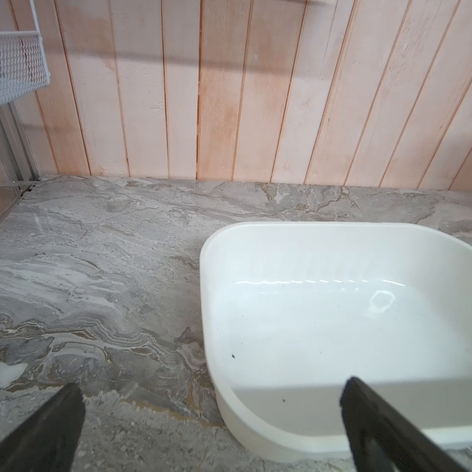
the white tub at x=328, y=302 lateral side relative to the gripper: Right.
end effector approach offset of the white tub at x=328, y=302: 0.136 m.
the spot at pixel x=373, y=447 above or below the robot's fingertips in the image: Below.
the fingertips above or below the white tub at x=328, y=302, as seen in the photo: Below.
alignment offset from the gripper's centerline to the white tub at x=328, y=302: 0.110 m to the right, 0.073 m down.
